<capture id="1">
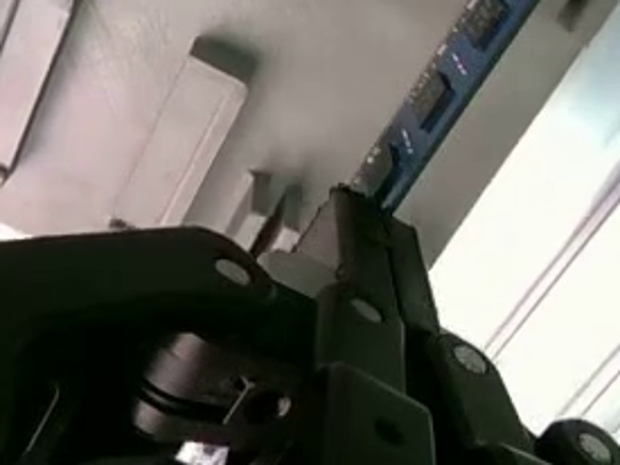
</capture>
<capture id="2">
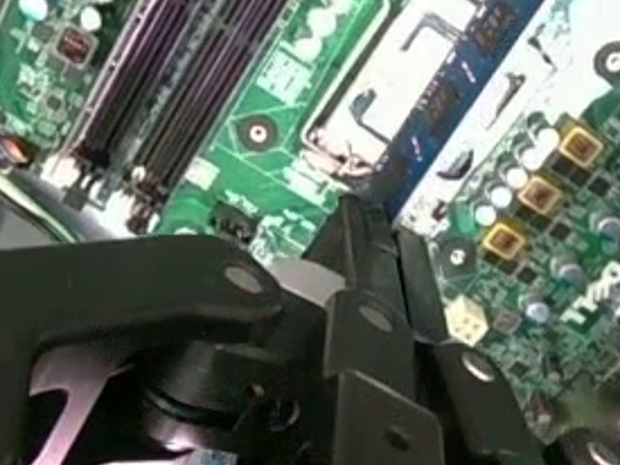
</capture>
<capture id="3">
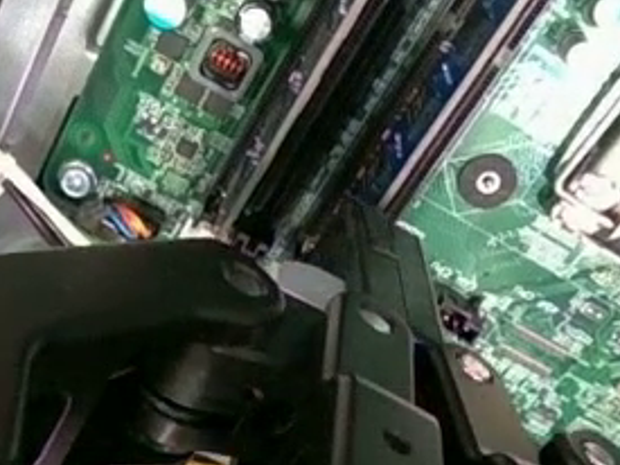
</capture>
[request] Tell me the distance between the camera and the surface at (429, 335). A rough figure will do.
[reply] 5 inches
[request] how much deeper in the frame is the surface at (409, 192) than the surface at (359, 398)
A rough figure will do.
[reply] 3 inches
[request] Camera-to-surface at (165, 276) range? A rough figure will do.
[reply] 4 inches
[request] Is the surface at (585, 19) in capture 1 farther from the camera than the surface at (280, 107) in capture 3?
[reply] Yes
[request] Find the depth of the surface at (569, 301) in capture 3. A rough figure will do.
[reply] 8 inches
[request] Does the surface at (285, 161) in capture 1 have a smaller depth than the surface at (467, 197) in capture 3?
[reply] No
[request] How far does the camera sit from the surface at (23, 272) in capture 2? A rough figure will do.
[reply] 4 inches
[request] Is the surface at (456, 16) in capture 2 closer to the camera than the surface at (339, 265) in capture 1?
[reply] No
